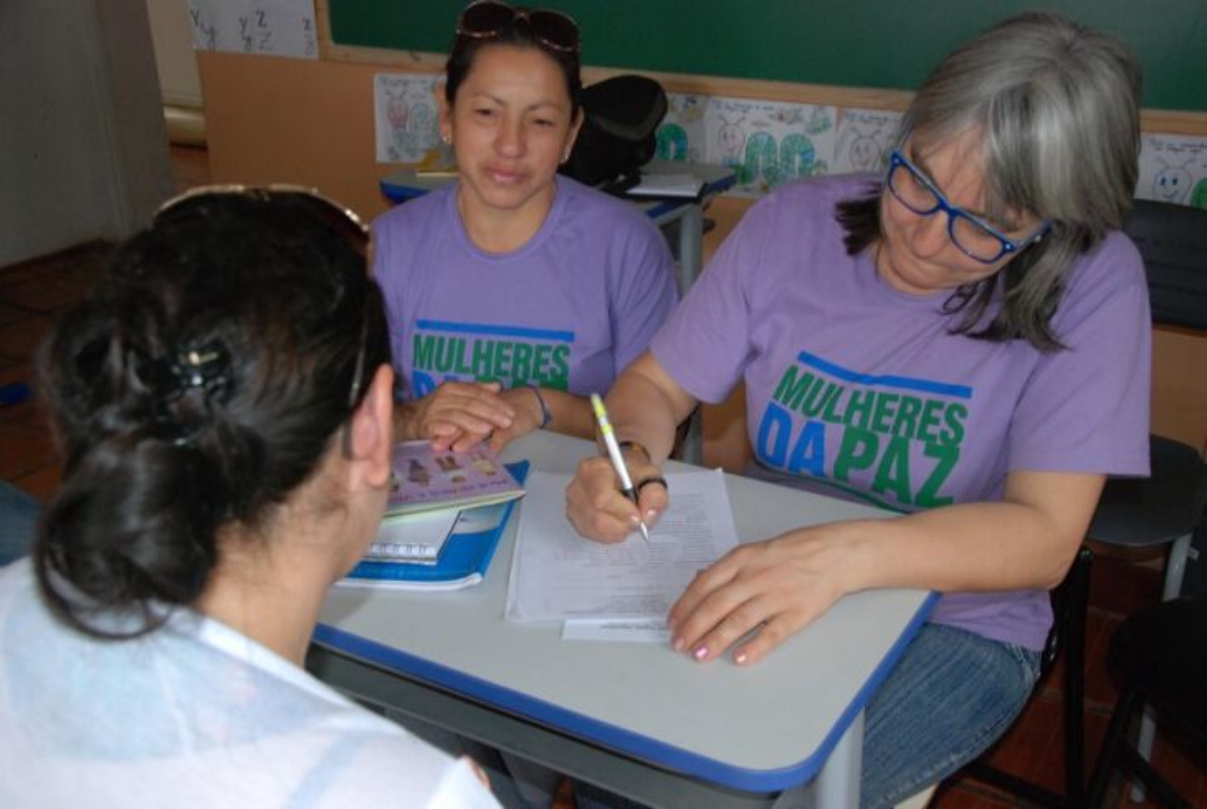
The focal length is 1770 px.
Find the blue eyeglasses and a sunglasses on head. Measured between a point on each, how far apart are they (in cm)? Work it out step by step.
Blue eyeglasses: at (958, 219), depth ≈ 152.5 cm
Sunglasses on head: at (310, 204), depth ≈ 113.7 cm
Gap across the image ≈ 49.5 cm
Depth gap = 152.5 - 113.7 = 38.8 cm
Distance = sqrt(gap across the image^2 + depth gap^2) = sqrt(49.5^2 + 38.8^2) = 62.9 cm
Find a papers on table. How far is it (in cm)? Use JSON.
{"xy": [614, 568], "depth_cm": 145.2}
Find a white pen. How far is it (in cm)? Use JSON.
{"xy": [617, 457], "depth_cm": 150.7}
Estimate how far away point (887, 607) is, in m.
1.410
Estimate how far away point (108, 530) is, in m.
1.028
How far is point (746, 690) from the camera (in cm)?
131.0
